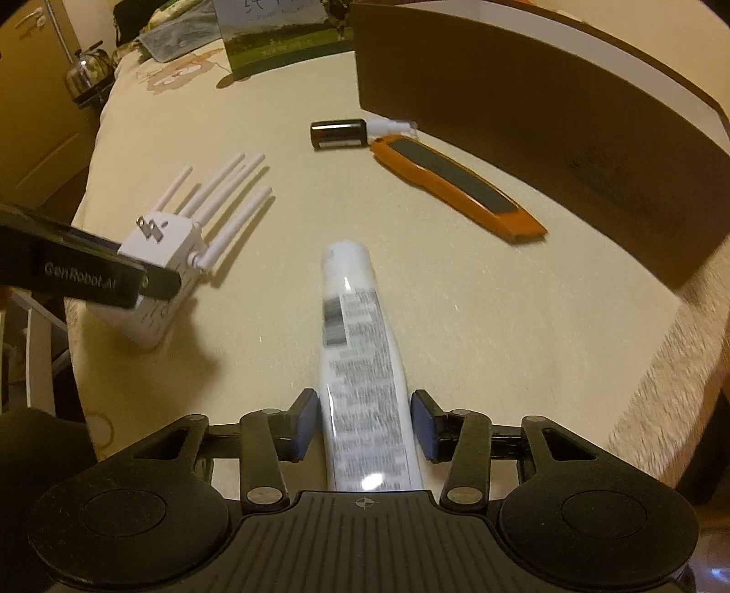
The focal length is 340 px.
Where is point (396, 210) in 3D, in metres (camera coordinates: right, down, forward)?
(0.023, -0.072, 0.228)

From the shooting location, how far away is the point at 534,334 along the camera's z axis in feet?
0.58

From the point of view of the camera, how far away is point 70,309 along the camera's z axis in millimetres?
209

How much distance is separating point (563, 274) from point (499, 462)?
13.2 cm

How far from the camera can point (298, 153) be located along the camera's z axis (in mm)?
271

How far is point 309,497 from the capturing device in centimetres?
5.8

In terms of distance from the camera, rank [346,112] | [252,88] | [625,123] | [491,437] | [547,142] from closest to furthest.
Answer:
[491,437], [625,123], [547,142], [346,112], [252,88]

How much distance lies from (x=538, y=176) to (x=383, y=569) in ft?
0.88

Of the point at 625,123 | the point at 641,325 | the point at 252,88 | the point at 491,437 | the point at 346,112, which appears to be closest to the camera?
the point at 491,437

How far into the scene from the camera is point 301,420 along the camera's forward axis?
106 millimetres

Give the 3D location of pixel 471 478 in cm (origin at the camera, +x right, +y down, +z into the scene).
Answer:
(2.2, 3.4, 6.3)

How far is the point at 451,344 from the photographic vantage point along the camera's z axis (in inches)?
7.04

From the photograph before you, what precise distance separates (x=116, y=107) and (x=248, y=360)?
667mm

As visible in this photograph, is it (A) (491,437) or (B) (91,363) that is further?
(B) (91,363)

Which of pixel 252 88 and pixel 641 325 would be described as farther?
pixel 252 88

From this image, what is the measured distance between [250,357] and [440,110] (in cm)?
24.0

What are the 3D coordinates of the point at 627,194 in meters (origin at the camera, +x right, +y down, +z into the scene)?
(0.181, -0.084, 0.172)

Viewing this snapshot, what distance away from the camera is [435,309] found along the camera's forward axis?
189 millimetres

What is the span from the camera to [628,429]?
14.3 centimetres

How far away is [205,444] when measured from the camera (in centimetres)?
7.9

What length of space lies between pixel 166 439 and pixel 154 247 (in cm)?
15.3

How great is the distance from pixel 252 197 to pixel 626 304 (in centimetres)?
28.0

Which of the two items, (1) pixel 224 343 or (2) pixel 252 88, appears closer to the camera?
(1) pixel 224 343
